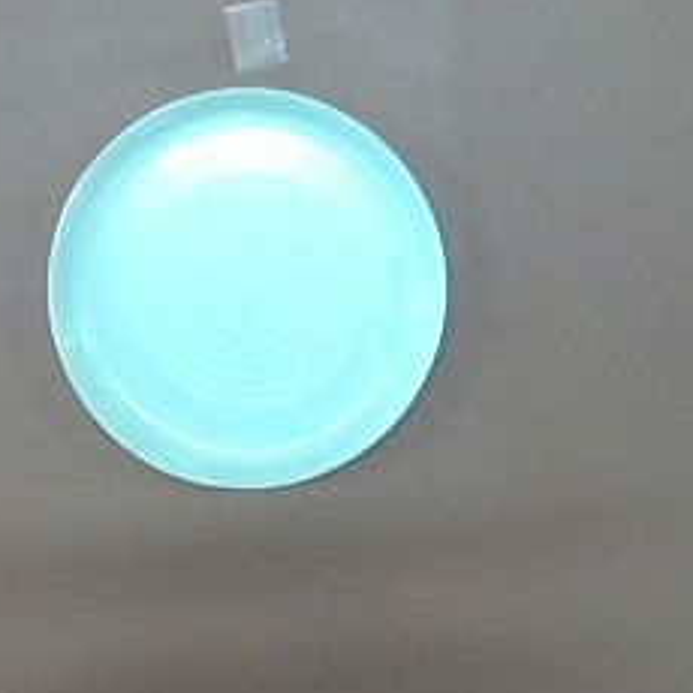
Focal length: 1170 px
- What's the actual width across the plate at [248, 266], in centimeters? No need to be exact.
= 19
- Estimate how far from the lens the plate at [248, 266] is. Use centimeters. No need to be exact.
= 55
